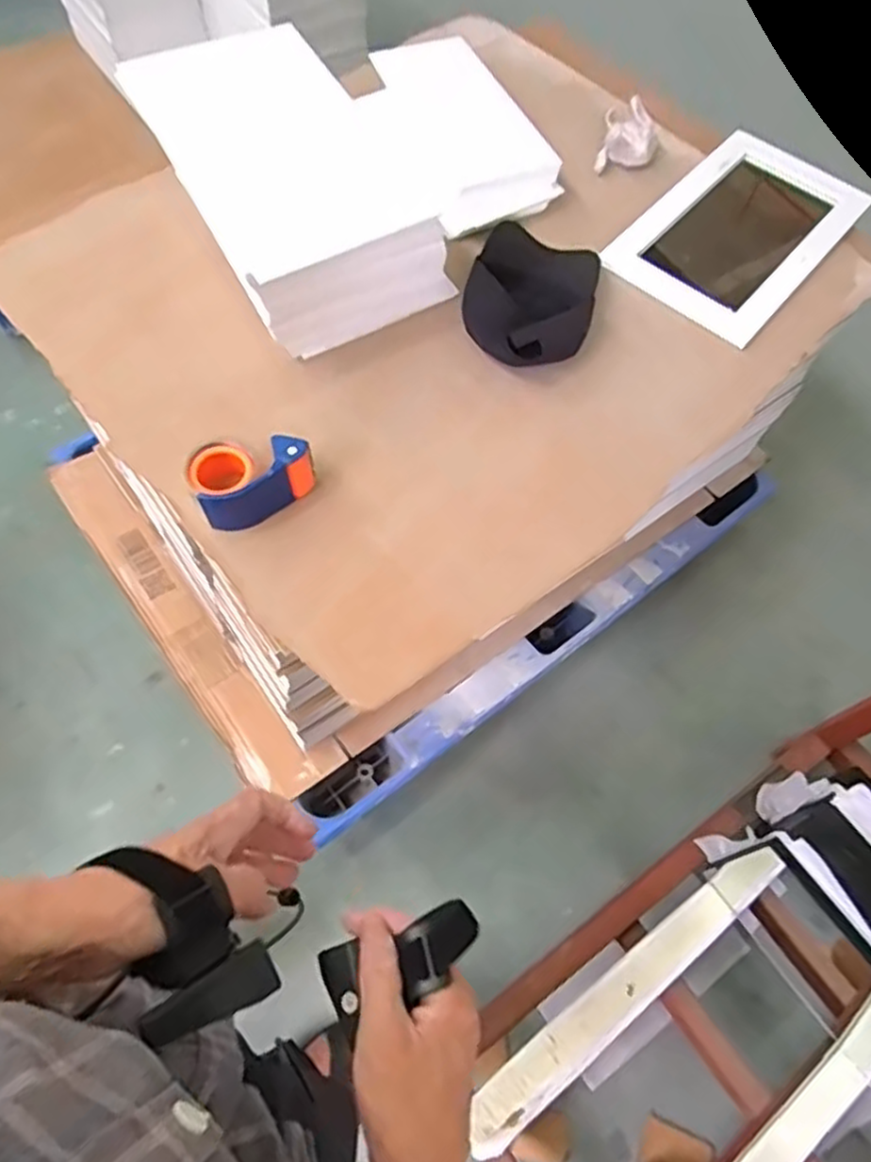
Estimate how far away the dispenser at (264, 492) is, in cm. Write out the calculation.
Endpoints: (188, 478), (316, 478)
Real size ≈ 15.2 cm
Size in pixels = 316 - 188 = 128 px
Focal length ≈ 720 px
Distance = focal length × real size / size in pixels = 720 × 15.2 / 128 = 85.5 cm
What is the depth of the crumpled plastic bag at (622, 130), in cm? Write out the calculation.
Endpoints: (634, 95), (634, 169)
Real size ≈ 12.2 cm
Size in pixels = 169 - 95 = 74 px
Distance = focal length × real size / size in pixels = 720 × 12.2 / 74 = 118.7 cm
